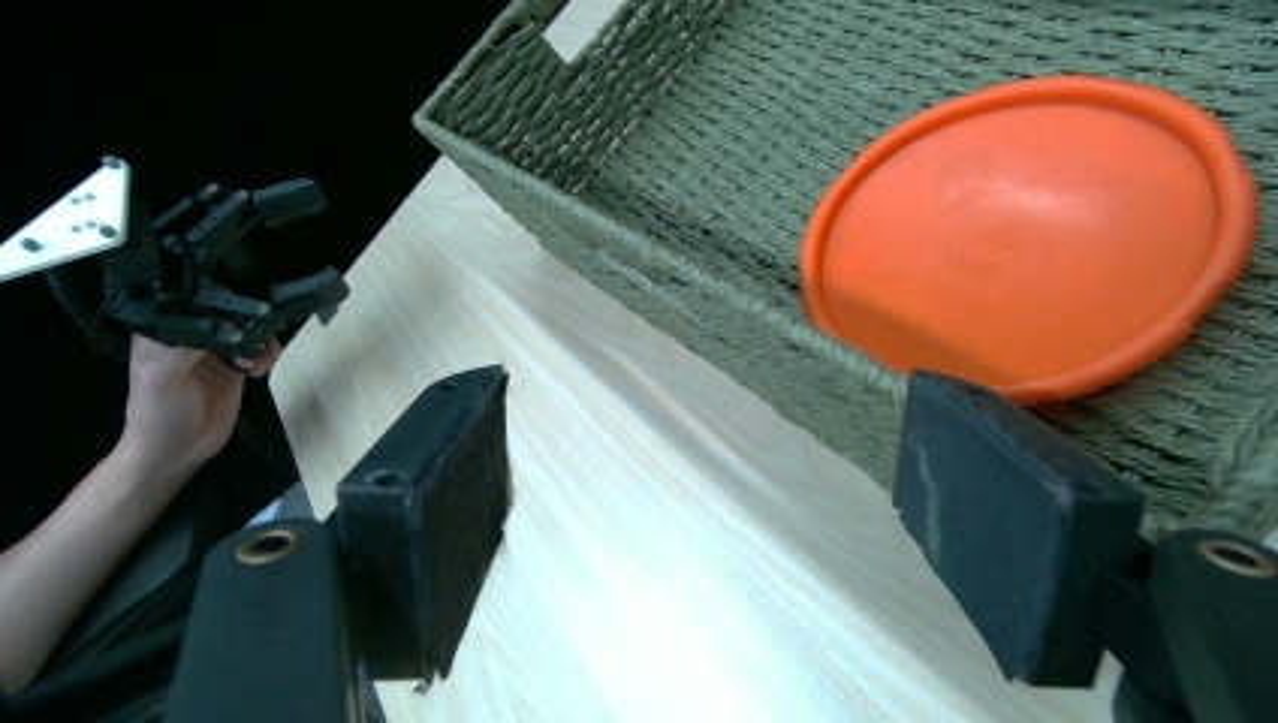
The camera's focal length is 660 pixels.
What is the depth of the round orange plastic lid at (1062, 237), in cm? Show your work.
True span ≈ 14.5 cm
Edge pixels: (837, 179), (1231, 282)
Span in pixels = √((1231 - 837)² + (282 - 179)²) = 407 px
Distance = focal length · true span / span in pixels = 660 · 14.5 / 407 = 23.5 cm
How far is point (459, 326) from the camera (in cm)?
46.6
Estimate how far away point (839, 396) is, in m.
0.177
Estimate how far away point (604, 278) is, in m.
0.346
